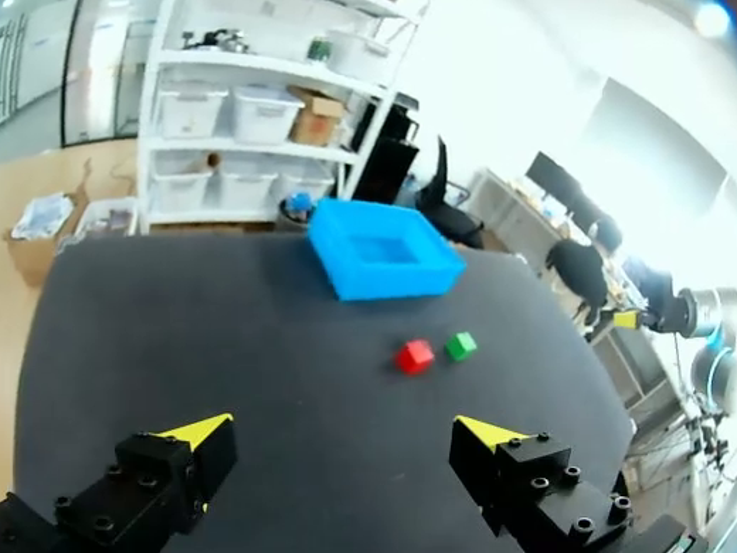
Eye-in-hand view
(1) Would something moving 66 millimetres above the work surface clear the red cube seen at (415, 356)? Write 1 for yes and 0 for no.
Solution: 1
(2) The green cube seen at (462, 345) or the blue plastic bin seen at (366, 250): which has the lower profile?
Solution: The green cube is less tall.
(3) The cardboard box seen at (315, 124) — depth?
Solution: Looks like 1232 millimetres.
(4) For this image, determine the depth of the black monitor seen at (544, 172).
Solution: Roughly 2292 millimetres.
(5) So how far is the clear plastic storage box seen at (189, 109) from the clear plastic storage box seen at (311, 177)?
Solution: They're about 802 millimetres apart.
